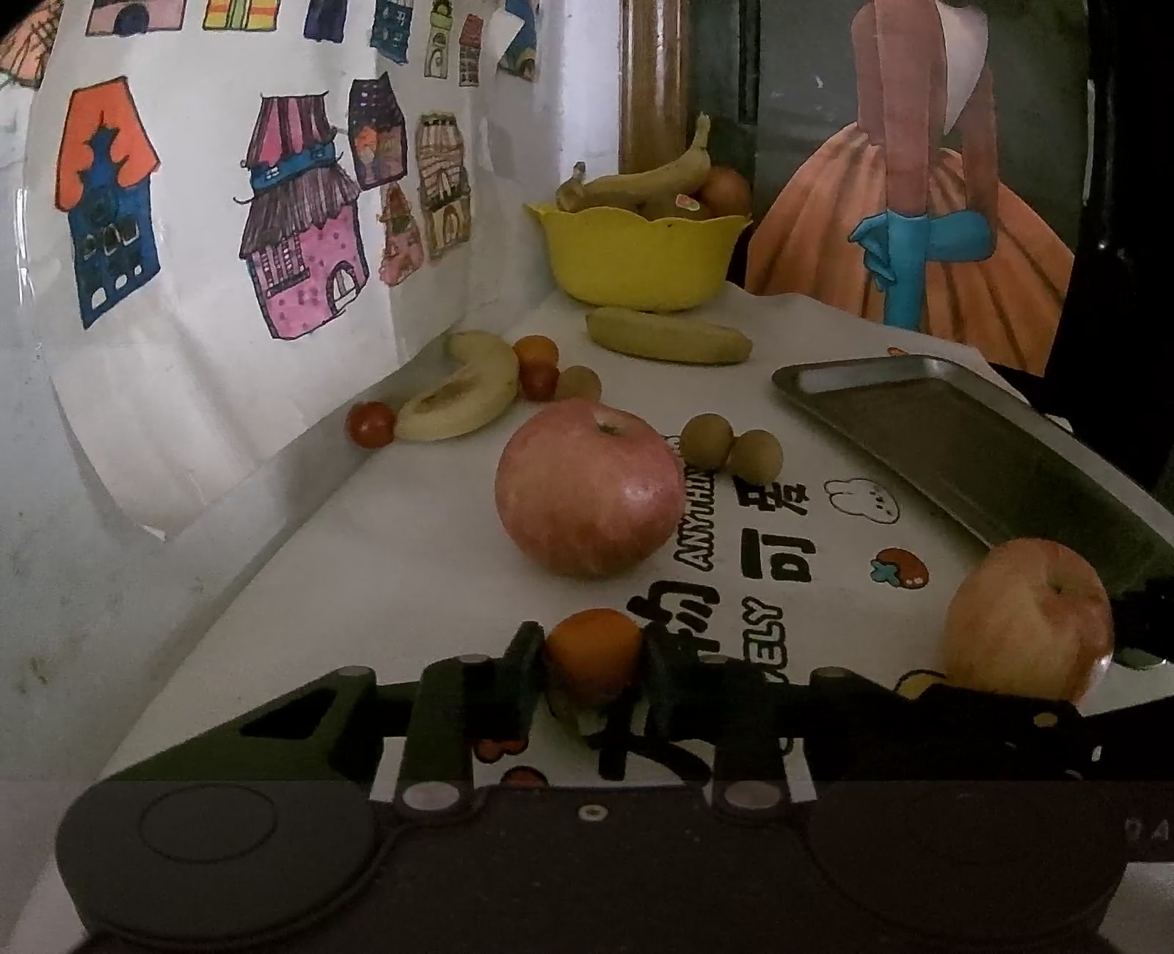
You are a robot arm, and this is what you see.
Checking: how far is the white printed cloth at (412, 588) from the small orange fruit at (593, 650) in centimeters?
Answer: approx. 9.1 cm
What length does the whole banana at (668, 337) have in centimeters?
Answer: approx. 12.7 cm
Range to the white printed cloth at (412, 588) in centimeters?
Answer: approx. 19.3 cm
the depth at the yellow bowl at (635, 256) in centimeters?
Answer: approx. 41.9 cm
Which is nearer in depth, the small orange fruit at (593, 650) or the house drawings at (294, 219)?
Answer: the small orange fruit
